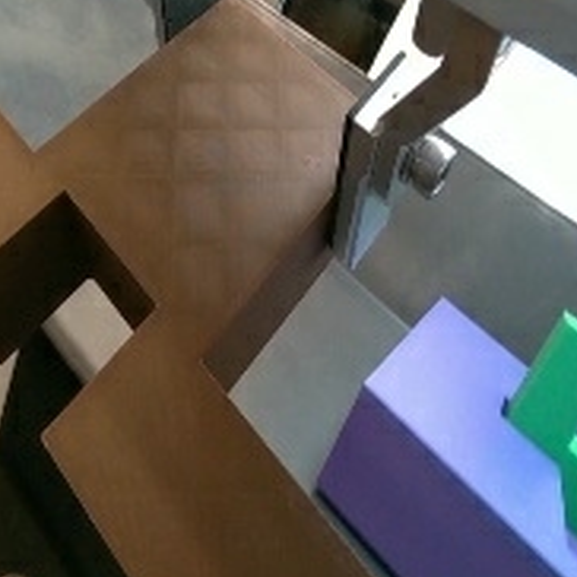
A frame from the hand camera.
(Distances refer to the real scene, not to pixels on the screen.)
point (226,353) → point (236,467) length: 0.025 meters
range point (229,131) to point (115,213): 0.035 meters
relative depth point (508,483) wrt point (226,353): 0.133 meters
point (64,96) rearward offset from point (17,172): 0.227 meters
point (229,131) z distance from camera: 0.129 meters
